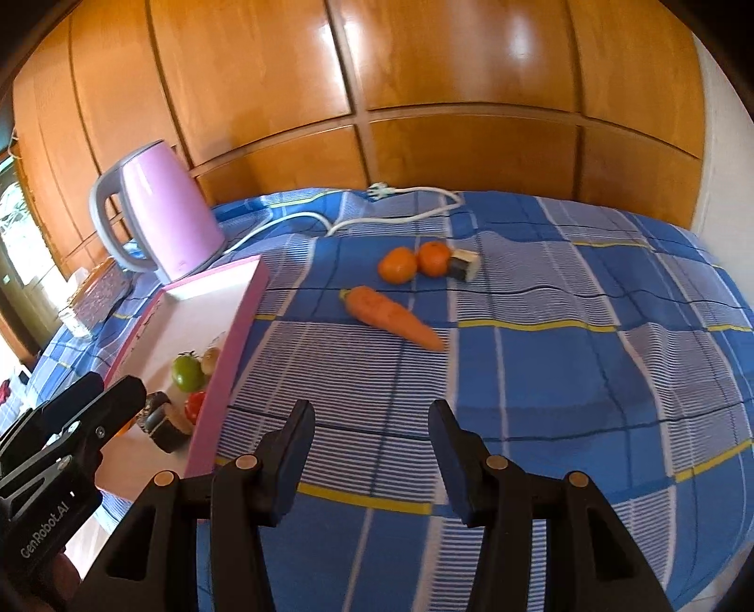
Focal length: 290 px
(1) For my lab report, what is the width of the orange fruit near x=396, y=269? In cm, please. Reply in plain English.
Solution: The physical width of the orange fruit near x=396, y=269 comes out to 4.0 centimeters.
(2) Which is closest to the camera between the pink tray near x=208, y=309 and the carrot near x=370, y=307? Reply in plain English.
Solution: Of the pink tray near x=208, y=309 and the carrot near x=370, y=307, nearest the camera position is the carrot.
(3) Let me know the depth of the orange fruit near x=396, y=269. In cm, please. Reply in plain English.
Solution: From the viewpoint of this photo, the orange fruit near x=396, y=269 is 28.2 centimeters away.
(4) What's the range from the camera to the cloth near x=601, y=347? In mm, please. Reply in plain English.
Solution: In this image, the depth of the cloth near x=601, y=347 is roughly 191 millimeters.
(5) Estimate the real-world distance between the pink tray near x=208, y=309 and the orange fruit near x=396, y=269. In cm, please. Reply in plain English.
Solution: Going straight from the pink tray near x=208, y=309 to the orange fruit near x=396, y=269 covers 23.4 centimeters.
